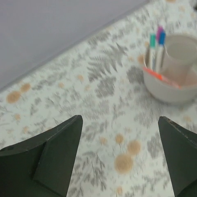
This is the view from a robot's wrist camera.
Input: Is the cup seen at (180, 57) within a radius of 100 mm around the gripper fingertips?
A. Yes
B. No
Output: B
